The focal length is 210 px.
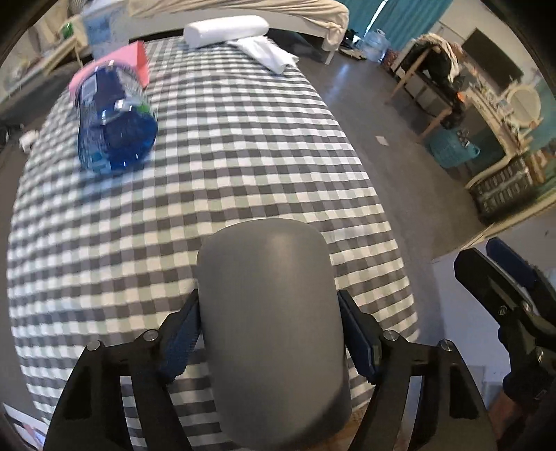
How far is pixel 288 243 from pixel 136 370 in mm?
80

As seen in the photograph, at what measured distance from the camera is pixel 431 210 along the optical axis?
3.253ft

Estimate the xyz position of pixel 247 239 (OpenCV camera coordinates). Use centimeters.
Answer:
(-0.9, 0.1, 9.1)

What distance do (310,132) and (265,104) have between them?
60 mm

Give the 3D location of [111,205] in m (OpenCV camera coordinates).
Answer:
(-0.126, -0.026, 0.135)

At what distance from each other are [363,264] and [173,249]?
0.148 m

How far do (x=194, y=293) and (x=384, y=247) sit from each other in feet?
0.538

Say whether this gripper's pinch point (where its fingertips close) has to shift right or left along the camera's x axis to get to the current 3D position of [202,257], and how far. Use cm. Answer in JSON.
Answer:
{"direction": "left", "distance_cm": 3.2}

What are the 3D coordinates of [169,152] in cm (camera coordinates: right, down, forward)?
(-8.7, -7.4, 16.1)

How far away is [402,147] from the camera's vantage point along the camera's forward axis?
1.111 meters

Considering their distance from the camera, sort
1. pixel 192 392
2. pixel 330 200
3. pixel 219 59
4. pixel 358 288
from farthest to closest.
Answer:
pixel 219 59 > pixel 330 200 > pixel 358 288 > pixel 192 392

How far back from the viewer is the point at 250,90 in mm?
210

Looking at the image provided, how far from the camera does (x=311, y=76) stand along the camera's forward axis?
1141 mm

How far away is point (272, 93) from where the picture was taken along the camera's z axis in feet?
0.705

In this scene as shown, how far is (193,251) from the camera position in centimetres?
14.1

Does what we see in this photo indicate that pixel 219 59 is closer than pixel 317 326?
No

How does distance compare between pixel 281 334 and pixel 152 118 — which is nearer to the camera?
pixel 281 334

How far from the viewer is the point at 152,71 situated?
7.70 inches

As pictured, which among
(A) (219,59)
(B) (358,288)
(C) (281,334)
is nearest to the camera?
(C) (281,334)

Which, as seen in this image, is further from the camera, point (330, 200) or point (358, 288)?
point (330, 200)

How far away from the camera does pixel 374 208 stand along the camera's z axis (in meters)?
0.189

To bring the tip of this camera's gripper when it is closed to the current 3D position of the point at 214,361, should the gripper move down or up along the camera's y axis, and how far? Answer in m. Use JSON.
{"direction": "down", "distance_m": 0.020}

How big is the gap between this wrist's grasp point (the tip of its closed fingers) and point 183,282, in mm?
57

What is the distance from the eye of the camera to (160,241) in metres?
0.137

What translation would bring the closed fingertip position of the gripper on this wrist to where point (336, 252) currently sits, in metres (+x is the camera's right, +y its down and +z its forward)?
(0.053, -0.023, 0.033)

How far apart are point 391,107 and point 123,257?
193.4cm

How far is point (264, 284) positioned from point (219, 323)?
1.04 inches
